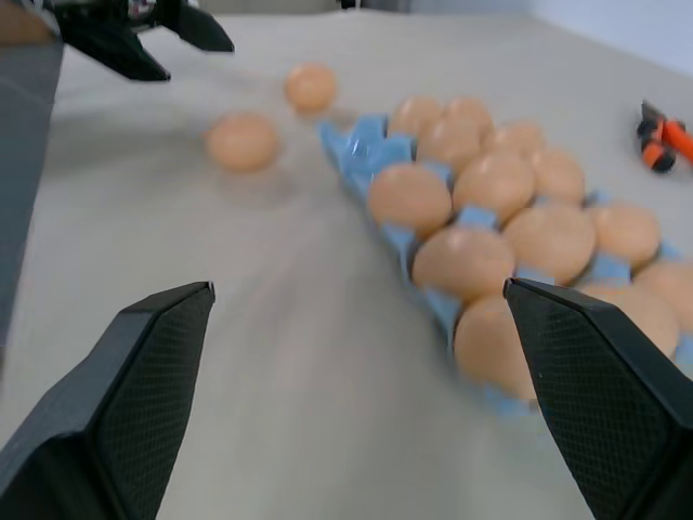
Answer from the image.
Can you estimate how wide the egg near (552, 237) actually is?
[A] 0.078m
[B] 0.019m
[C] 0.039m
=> [C] 0.039m
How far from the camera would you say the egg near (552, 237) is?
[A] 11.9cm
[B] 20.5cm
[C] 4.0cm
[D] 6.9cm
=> [B] 20.5cm
